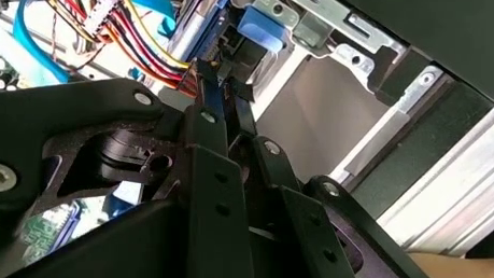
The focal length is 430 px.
1. So how far away from us is the blue carrier in this picture, in centimetres?
15.3
2. How wide does the hand have to open to take the blue carrier, in centimetres?
1.0
3. How big is the blue carrier along its longest side, in centimetres?
1.8
